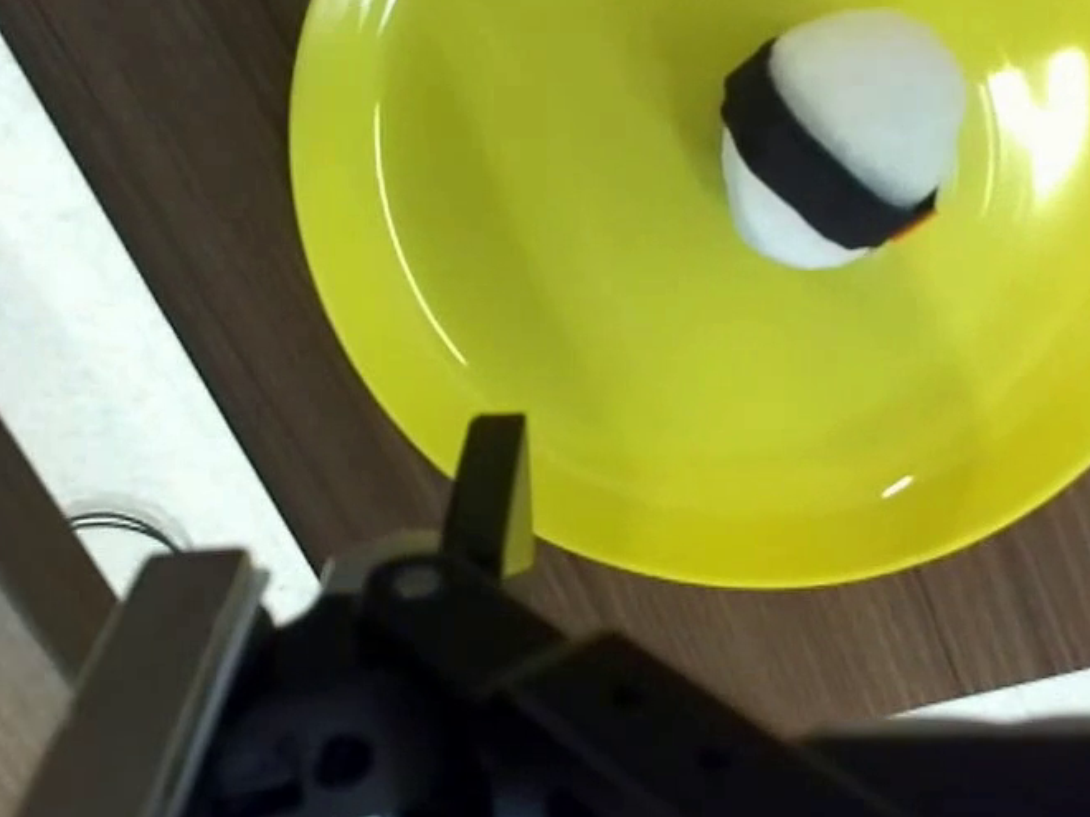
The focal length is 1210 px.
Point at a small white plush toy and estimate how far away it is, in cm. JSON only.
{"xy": [846, 98], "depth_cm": 23.3}
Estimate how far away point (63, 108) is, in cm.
27.6
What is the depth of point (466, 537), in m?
0.124
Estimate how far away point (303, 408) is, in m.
0.296
